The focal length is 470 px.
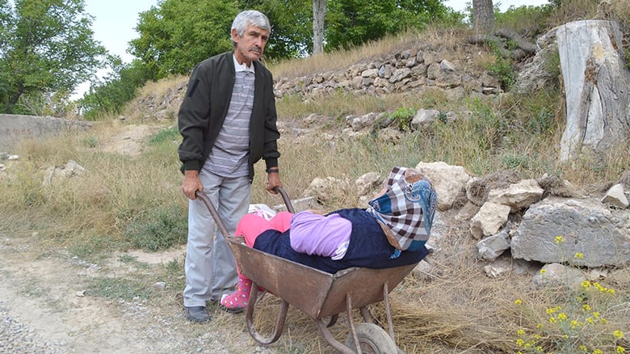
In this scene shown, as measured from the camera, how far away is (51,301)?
3.96 m

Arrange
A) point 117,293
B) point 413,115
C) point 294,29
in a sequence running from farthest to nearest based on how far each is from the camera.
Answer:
point 294,29, point 413,115, point 117,293

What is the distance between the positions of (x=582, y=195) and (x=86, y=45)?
29847 mm

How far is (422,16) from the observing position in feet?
74.7

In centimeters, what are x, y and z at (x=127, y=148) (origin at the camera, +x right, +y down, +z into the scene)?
(-511, -78, 1288)

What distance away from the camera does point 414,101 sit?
8.84 meters

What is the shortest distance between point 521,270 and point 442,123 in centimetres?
331

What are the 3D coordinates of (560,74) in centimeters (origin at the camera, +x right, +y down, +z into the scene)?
(315, -131, 607)

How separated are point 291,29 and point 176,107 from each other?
29.4 feet

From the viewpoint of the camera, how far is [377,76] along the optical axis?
1151cm

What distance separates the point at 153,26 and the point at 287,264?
3448cm

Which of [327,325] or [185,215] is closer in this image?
[327,325]

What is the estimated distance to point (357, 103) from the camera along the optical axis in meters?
9.87

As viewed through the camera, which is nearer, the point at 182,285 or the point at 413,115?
the point at 182,285

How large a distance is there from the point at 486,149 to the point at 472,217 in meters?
1.87

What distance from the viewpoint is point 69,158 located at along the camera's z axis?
30.5 feet

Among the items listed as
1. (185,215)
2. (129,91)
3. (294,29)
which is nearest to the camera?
(185,215)

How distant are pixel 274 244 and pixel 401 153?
3756mm

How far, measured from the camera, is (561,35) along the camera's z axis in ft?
17.8

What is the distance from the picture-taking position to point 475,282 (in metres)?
3.83

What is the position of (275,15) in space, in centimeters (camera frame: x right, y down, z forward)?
(-201, -810, 2380)

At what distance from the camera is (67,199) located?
20.9ft

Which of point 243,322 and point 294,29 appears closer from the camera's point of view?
point 243,322
